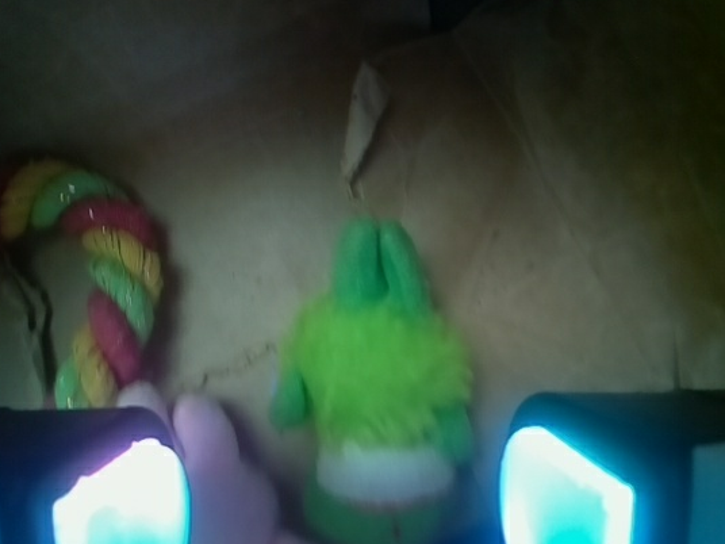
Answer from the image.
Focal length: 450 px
The brown paper bag at (564, 232) — depth? Use centimeters. Leave out the unit.
=> 13.7
The green animal at (373, 380) — depth? Use centimeters. Leave out the unit.
=> 9.7
The point at (325, 88) — depth? Use centimeters. Leave out the unit.
=> 13.7
The point at (689, 246) — depth? Use centimeters. Leave out the unit.
=> 12.0
The point at (468, 22) — depth? Use centimeters. Leave out the unit.
=> 13.1
The point at (563, 211) — depth? Use centimeters. Leave out the unit.
=> 13.7
